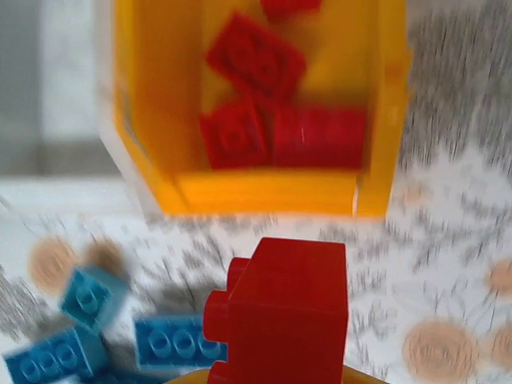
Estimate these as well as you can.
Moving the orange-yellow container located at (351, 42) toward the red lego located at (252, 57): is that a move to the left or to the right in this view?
left
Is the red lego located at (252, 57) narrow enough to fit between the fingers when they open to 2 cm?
no
